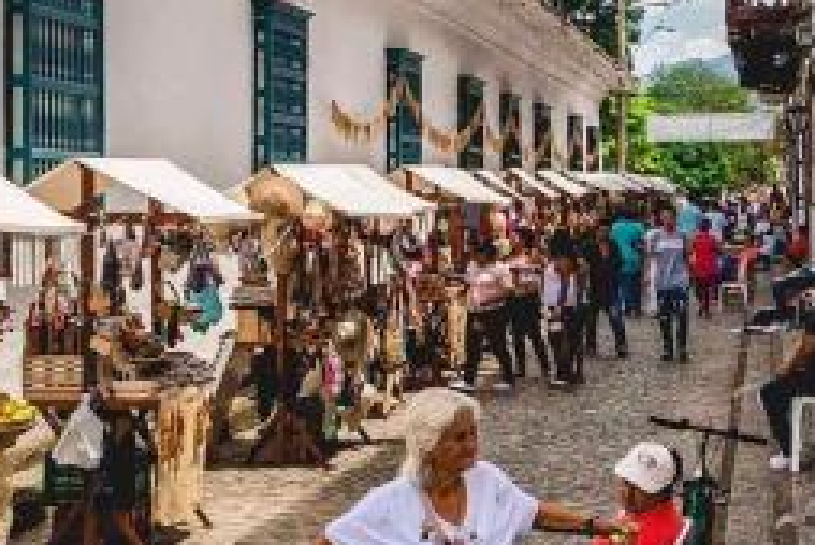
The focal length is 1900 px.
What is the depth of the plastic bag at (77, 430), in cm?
929.7
